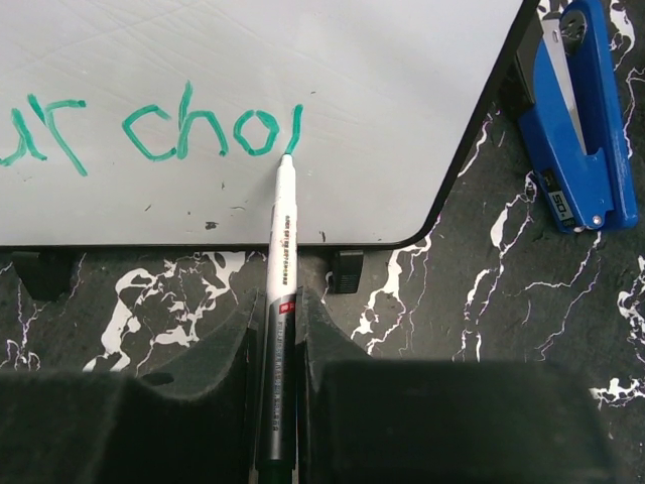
**How far away does the spot at pixel (219, 23) sit from the point where this was shot? Tell me briefly.**
The depth of the spot at pixel (219, 23) is 0.144 meters.

**How far away does the spot at pixel (179, 209) sit from the point where this was shot? Tell me briefly.**
The depth of the spot at pixel (179, 209) is 0.205 meters.

**How far away does the spot at pixel (18, 312) sit from the point where this was shot? Tell me briefly.**
The depth of the spot at pixel (18, 312) is 0.228 meters.

**How far away does the spot at pixel (133, 419) sit from the point where this was shot? Tell me briefly.**
The depth of the spot at pixel (133, 419) is 0.039 meters.

**How far away does the spot at pixel (278, 219) sit from the point where this was shot? Tell me briefly.**
The depth of the spot at pixel (278, 219) is 0.161 meters.

**How far away does the spot at pixel (416, 204) sit from the point where this was shot? Tell me briefly.**
The depth of the spot at pixel (416, 204) is 0.222 meters.

**Work out how far the spot at pixel (179, 209) is from the spot at pixel (416, 204). Use a full sentence.**
Measured point to point, the spot at pixel (179, 209) and the spot at pixel (416, 204) are 0.116 meters apart.

**distance from camera to the spot at pixel (59, 327)? Answer in a sentence.**
The distance between the camera and the spot at pixel (59, 327) comes out to 0.230 meters.

